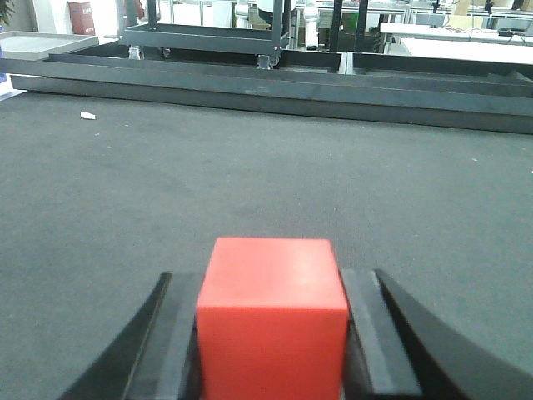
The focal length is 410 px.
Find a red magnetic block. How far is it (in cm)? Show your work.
Pixel: (272, 306)
Opposite edges: (196, 318), (346, 318)
Apparent span = 346 − 196 = 150 px
Actual span ≈ 3.3 cm
Depth = focal length × actual span ÷ apparent span = 410 × 3.3 ÷ 150 = 9.0 cm
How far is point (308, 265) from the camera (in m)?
0.106
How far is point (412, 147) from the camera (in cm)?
81.0
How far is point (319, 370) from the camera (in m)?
0.096
